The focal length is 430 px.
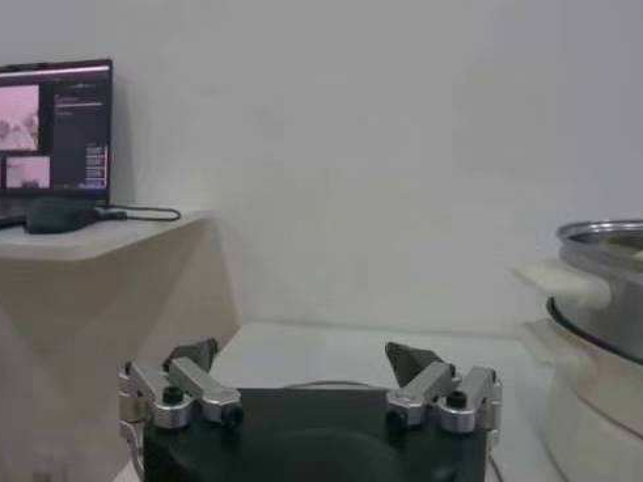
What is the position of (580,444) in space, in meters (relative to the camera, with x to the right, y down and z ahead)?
(0.219, 0.172, 0.380)

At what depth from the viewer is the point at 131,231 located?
517 millimetres

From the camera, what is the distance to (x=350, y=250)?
0.727 m

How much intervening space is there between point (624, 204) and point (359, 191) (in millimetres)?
378

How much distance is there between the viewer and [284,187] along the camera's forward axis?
724 millimetres

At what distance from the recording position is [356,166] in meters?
0.701

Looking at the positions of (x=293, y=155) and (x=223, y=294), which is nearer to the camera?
(x=293, y=155)

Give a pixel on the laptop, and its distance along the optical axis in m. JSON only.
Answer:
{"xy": [29, 126], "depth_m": 0.733}

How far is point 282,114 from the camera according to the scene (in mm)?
704

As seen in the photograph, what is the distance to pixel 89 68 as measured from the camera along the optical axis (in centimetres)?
71.3

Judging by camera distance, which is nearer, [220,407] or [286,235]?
[220,407]

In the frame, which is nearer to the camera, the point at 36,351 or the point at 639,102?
the point at 639,102

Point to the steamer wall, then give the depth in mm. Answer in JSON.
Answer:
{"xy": [637, 295], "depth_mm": 321}

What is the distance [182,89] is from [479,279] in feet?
1.915

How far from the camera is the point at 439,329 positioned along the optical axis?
72.2cm

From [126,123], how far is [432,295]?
2.002ft

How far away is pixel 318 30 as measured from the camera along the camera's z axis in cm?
67.2

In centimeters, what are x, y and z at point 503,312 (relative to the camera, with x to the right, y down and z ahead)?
(28.6, 11.3, 70.5)

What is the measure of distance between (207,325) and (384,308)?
1.078ft
